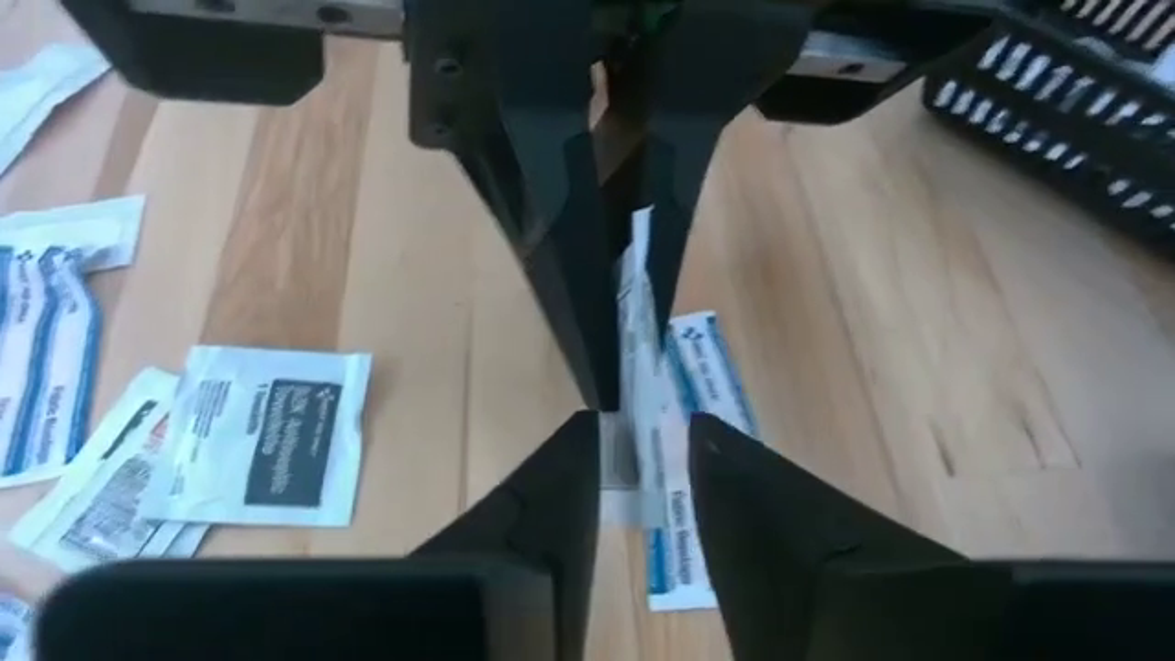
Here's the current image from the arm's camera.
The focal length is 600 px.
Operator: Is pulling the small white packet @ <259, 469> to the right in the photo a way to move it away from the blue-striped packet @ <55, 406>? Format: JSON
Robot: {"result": "yes"}
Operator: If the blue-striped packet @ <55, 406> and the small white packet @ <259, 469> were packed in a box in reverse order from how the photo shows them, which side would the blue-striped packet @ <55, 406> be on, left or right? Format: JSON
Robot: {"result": "right"}
